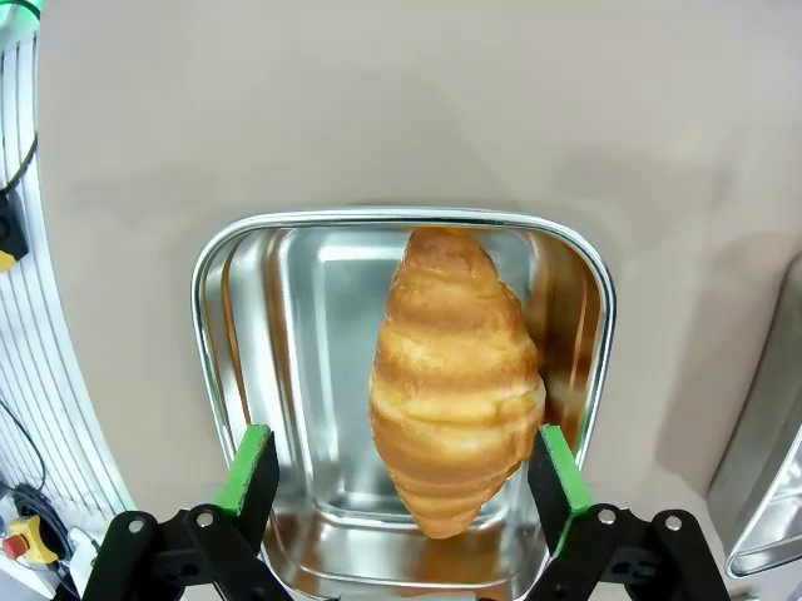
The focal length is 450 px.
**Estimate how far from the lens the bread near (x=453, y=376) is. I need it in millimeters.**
approximately 149 millimeters

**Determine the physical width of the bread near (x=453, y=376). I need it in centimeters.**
approximately 6.4 centimeters

